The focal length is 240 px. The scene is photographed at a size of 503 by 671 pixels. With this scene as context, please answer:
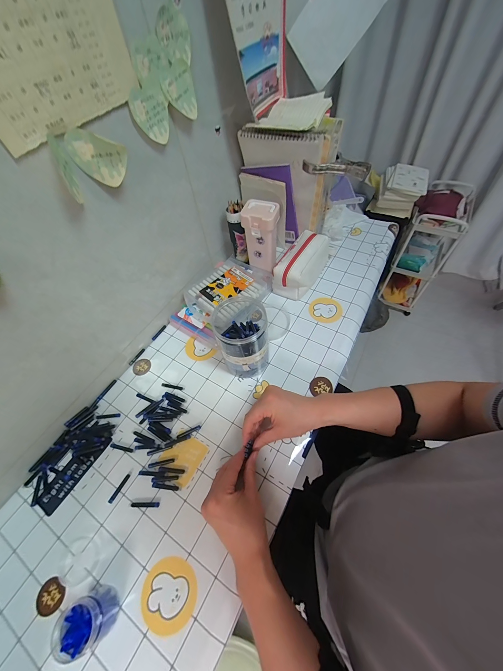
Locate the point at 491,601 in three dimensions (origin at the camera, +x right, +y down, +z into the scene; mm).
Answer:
(181, 201, 183)

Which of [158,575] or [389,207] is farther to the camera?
[389,207]

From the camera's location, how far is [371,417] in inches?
15.32

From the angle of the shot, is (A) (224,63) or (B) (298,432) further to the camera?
(A) (224,63)

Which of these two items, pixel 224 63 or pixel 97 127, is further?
pixel 224 63

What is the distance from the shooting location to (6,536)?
0.396m

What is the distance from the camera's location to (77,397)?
19.06 inches

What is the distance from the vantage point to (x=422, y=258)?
4.383ft

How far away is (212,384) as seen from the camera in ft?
1.701

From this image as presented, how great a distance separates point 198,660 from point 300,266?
66.8cm

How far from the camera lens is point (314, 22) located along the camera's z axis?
0.539 m

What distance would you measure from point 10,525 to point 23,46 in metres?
0.654

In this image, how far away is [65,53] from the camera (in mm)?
274

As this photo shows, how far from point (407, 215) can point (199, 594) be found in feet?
4.923

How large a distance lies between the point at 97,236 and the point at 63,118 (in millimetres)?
141

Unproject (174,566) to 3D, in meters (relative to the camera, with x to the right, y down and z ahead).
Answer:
(-0.114, 0.342, 0.359)

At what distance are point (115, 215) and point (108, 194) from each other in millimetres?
33

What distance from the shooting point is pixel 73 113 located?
0.983 feet

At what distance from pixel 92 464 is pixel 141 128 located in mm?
576

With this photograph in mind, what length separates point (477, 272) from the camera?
4.883ft

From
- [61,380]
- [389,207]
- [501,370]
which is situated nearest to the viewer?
[61,380]

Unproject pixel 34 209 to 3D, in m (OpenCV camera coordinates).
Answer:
(-0.275, -0.160, 0.308)

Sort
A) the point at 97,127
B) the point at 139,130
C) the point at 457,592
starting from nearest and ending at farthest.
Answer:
the point at 457,592 < the point at 97,127 < the point at 139,130
